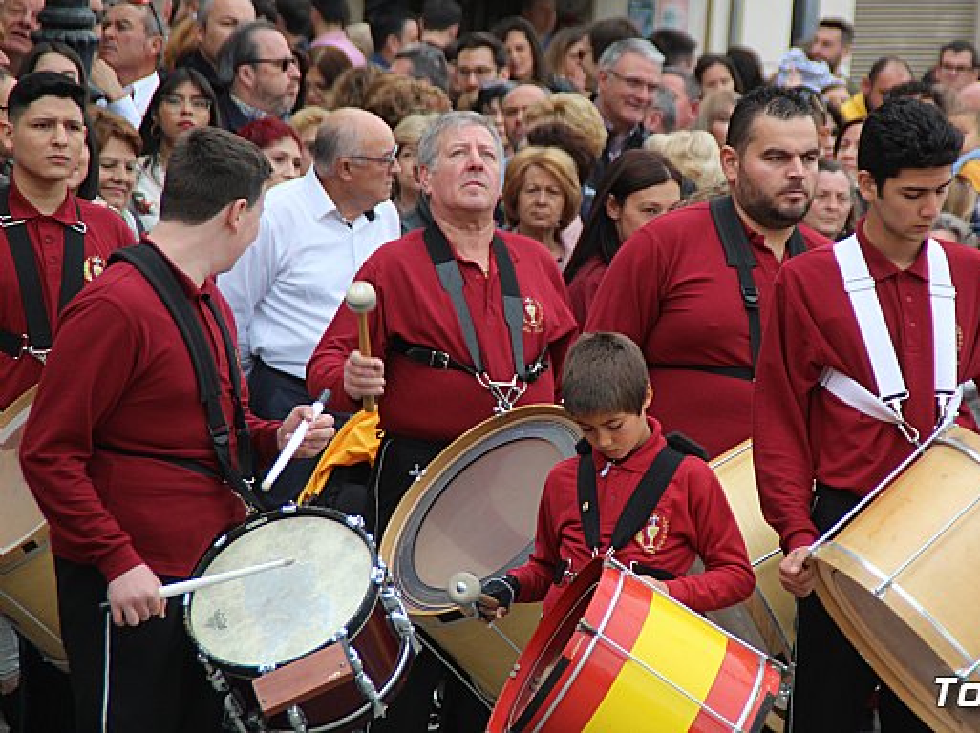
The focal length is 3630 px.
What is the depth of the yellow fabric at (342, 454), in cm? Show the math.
Edges: (374, 408), (309, 503)
True span ≈ 33.4 cm
Span in the image = √((374 - 309)² + (503 - 408)²) = 115 px
Depth = focal length × true span / span in the image = 3630 × 33.4 / 115 = 1054.3 cm
